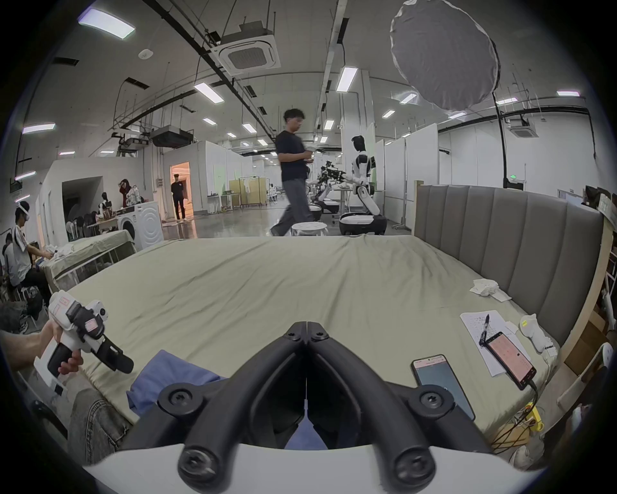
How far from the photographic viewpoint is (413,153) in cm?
253.8

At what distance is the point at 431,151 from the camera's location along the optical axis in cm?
201.5

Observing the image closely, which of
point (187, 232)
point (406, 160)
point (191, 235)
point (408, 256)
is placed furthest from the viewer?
point (187, 232)

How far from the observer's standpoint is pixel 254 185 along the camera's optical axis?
7.36 m

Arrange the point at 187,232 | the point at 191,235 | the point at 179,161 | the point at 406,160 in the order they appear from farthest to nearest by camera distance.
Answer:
the point at 179,161
the point at 187,232
the point at 191,235
the point at 406,160

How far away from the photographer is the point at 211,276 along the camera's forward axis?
0.63 meters

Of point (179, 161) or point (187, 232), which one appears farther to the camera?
point (179, 161)

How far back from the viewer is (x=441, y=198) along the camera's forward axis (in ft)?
2.55

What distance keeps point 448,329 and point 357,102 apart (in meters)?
6.80

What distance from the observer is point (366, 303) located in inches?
18.34

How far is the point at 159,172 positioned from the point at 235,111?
424.8 centimetres

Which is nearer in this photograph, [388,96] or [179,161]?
[388,96]

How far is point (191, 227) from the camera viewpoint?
4.47m

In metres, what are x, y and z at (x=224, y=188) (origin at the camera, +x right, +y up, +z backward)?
(-3.756, 2.601, -7.349)

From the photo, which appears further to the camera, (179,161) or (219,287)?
(179,161)

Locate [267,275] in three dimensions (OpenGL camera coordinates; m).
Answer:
(-0.150, -0.103, -0.651)

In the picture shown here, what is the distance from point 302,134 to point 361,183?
7018 mm

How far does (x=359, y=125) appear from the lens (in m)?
5.00

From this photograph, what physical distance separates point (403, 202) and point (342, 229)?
1.51 metres

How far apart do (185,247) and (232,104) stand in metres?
7.96

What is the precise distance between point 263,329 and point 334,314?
6.89 inches

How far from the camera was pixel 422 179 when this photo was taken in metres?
2.39

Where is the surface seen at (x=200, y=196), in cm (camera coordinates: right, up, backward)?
(-436.0, 201.6, -633.5)
